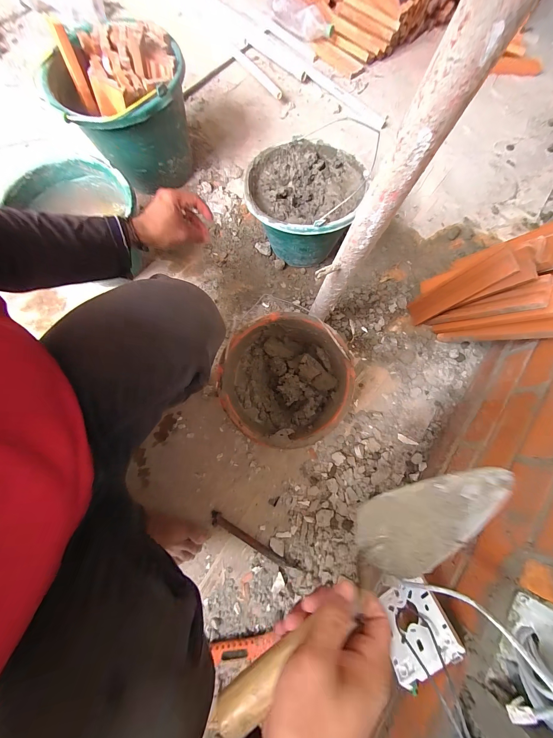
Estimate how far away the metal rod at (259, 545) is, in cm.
53.0
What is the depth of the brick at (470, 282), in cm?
57.7
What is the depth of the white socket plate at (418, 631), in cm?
33.1
